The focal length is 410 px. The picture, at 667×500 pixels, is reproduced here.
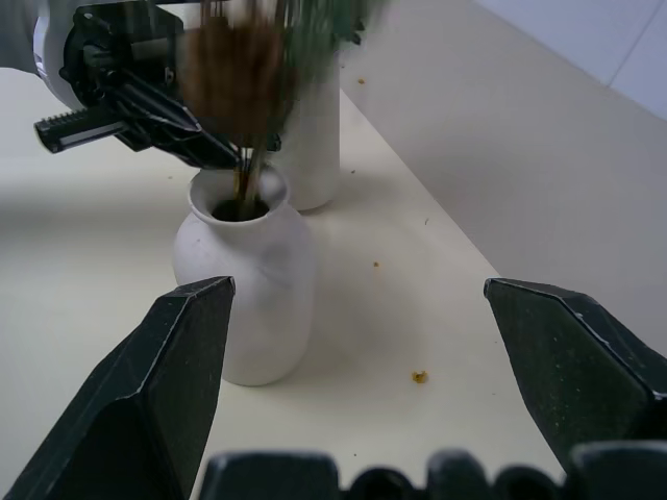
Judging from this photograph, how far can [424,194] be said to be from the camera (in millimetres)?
361

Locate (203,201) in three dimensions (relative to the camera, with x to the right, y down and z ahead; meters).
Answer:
(-0.053, -0.021, 0.177)

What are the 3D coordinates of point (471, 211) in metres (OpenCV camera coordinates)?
(0.123, -0.032, 0.352)

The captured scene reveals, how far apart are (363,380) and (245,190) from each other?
141mm

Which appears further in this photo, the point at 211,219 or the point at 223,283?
the point at 211,219

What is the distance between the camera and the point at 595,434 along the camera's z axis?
0.218 feet

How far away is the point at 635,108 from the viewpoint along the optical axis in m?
0.48

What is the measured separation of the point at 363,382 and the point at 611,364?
0.20 meters

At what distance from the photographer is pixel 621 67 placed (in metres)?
0.53

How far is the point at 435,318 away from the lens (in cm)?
28.3

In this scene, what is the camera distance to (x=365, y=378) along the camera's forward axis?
0.25 m

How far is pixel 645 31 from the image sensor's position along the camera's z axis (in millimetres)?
492

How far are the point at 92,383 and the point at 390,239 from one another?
28.0cm

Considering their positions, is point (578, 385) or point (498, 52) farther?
point (498, 52)

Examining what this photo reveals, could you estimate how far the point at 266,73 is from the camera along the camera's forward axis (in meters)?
0.12

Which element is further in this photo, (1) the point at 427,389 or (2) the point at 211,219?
(1) the point at 427,389

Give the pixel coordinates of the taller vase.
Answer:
(314, 146)
